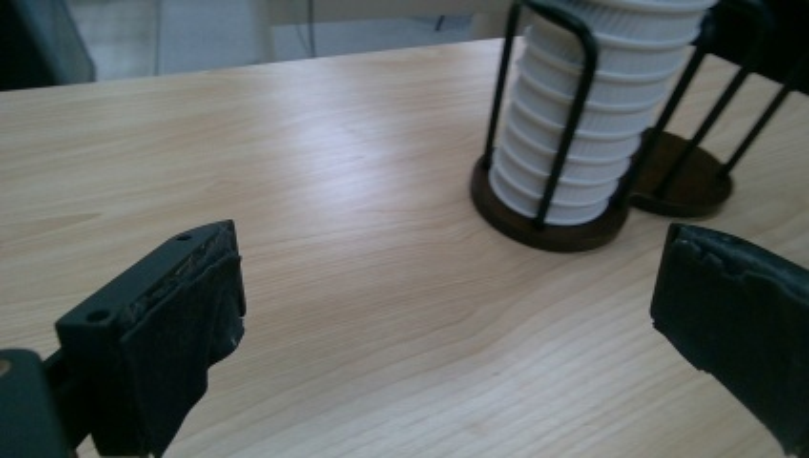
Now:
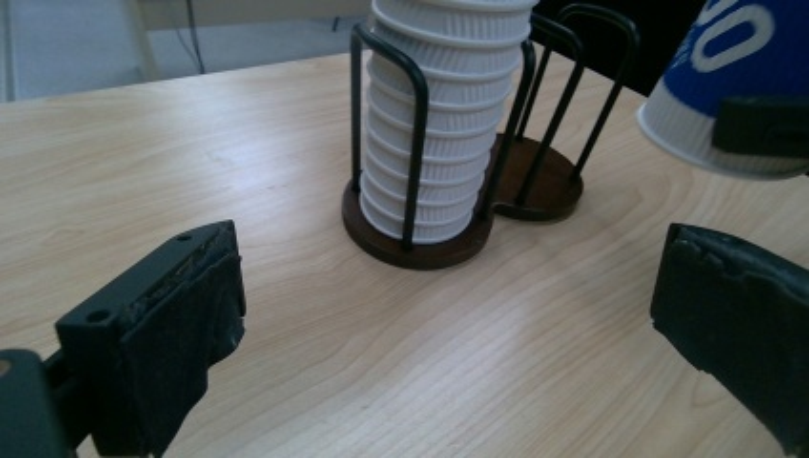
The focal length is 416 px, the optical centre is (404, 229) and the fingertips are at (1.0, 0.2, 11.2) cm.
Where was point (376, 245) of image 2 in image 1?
[507, 221]
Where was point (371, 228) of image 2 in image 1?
[501, 204]
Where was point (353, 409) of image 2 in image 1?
[484, 373]
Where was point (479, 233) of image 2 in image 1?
[614, 222]
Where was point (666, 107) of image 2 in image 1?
out of view
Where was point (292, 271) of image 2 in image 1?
[422, 238]
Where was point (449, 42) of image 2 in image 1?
[630, 6]
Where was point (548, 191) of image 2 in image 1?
[692, 188]
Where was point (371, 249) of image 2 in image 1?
[500, 225]
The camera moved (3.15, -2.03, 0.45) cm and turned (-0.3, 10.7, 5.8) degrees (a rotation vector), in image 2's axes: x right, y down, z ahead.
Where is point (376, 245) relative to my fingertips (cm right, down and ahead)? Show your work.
In image 1: (507, 221)
Lens distortion: small
Corrected for the turn = (507, 221) rotated by (0.3, -10.7, -5.8) degrees = (426, 213)
Disparity in x = 426 − 376 = 50 px
Pixels from centre = 426 − 404 = 22 px
Depth = (focal length × move right − pixels from centre × move ahead) / disparity = (416 × 3.15 − 22 × 0.45) / 50 = (1310.4 − 9.9) / 50 = 1300.5 / 50 = 26.0 cm
Right of the camera = (x − centre x) × depth / focal length = (376 − 404) × 26.0 / 416 = -1.8 cm
Down from the camera = (y − centre y) × depth / focal length = (245 − 229) × 26.0 / 416 = 1.0 cm
From the fingertips = (right, down, depth) − fingertips = (-1.8, 1.0, 26.0) − (1.0, 0.2, 11.2) = (-2.8, 0.8, 14.8) cm
Between the fingers? no
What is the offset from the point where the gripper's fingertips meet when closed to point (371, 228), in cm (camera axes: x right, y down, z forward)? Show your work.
In image 1: (501, 204)
Lens distortion: small
Corrected for the turn = (501, 204) rotated by (0.3, -10.7, -5.8) degrees = (419, 197)
Disparity in x = 419 − 371 = 48 px
Pixels from centre = 419 − 404 = 15 px
Depth = (focal length × move right − pixels from centre × move ahead) / disparity = (416 × 3.15 − 15 × 0.45) / 48 = (1310.4 − 6.75) / 48 = 1303.65 / 48 = 27.2 cm
Right of the camera = (x − centre x) × depth / focal length = (371 − 404) × 27.2 / 416 = -2.2 cm
Down from the camera = (y − centre y) × depth / focal length = (228 − 229) × 27.2 / 416 = -0.1 cm
From the fingertips = (right, down, depth) − fingertips = (-2.2, -0.1, 27.2) − (1.0, 0.2, 11.2) = (-3.2, -0.3, 16.0) cm
Between the fingers? no
